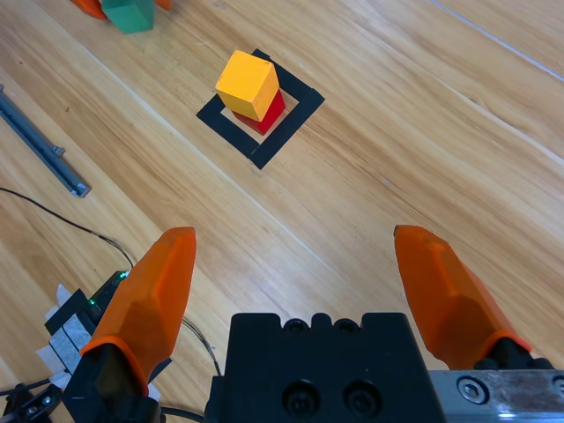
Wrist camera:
Please tell me the depth of the point at [184, 224] as seen from the camera. Use m. Answer: 0.368 metres
Report the depth value at the point at [543, 302]. Use m. Answer: 0.302 metres
Tell me the distance from the viewpoint to the point at [281, 39]. Use m. Answer: 0.386 metres
Looking at this photo, is the point at [153, 357] or the point at [66, 278] farther from where the picture was taken? Answer: the point at [66, 278]
what is distance of the point at [296, 312] to the camera
Use m. Answer: 0.335 metres
If I'm looking through this camera, how far away is the point at [334, 67]? Use m. Answer: 0.370 metres
